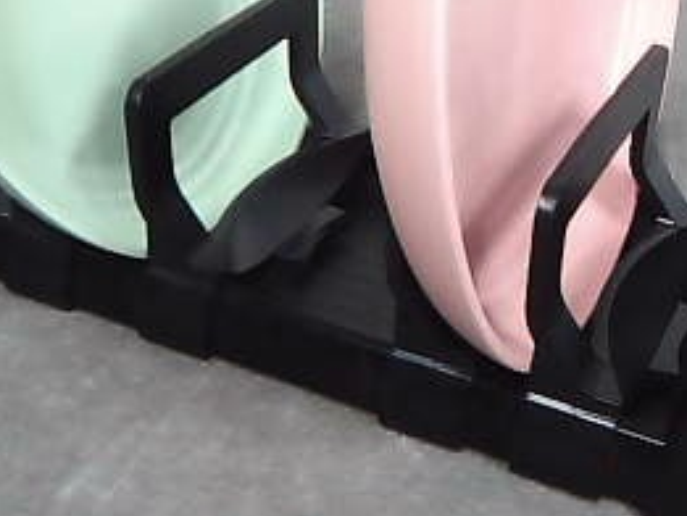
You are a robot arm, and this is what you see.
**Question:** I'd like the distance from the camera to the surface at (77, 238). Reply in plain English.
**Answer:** The range from the camera to the surface at (77, 238) is 346 millimetres.

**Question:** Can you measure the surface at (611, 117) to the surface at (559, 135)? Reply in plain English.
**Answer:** A string stretched from the surface at (611, 117) to the surface at (559, 135) would measure 56 millimetres.

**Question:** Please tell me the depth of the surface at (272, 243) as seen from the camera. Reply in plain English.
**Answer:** The z-distance from the camera to the surface at (272, 243) is 363 millimetres.

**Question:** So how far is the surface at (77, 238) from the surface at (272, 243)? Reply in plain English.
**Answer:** The Euclidean distance from the surface at (77, 238) to the surface at (272, 243) measures 59 millimetres.

